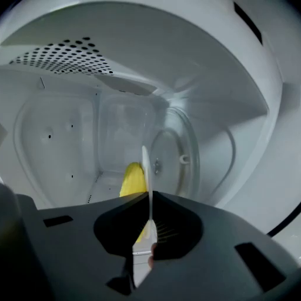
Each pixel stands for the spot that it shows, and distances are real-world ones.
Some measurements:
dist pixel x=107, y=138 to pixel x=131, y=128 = 8.6 cm
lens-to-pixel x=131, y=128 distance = 27.5 cm
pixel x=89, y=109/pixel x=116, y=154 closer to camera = pixel x=89, y=109
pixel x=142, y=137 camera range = 29.2 cm
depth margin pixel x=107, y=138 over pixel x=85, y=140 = 5.8 cm
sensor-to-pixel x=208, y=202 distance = 7.6 cm
